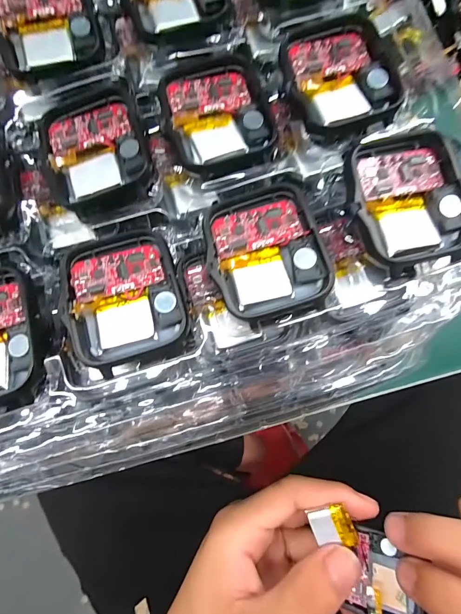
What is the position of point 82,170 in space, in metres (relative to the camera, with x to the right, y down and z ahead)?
(-0.054, -0.050, 0.114)

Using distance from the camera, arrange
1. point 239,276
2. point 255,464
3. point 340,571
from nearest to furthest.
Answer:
point 239,276, point 340,571, point 255,464

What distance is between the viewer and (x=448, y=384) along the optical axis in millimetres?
425

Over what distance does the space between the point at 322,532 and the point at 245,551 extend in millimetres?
42

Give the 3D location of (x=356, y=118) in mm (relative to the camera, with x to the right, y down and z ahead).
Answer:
(46, -69, 115)

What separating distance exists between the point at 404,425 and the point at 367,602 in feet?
1.13

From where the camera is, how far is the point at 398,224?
0.344 feet

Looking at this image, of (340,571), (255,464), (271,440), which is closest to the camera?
(340,571)

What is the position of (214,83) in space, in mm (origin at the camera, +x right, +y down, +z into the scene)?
(-6, -85, 119)

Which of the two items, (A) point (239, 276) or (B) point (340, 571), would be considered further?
(B) point (340, 571)

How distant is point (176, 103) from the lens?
0.12 metres

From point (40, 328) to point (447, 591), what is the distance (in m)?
0.19

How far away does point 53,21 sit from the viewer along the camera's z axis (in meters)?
0.12

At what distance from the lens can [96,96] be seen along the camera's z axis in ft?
0.39

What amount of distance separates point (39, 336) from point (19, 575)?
3.465ft

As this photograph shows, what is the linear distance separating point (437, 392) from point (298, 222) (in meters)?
0.44

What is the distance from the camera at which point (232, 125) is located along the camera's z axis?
0.384 feet

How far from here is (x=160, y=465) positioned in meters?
0.39

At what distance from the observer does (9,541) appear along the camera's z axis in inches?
31.80

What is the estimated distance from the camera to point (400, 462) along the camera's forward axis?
1.447ft

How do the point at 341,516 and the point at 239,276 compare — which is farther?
the point at 341,516

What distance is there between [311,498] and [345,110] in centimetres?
18.4

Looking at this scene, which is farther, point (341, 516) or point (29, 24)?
point (341, 516)
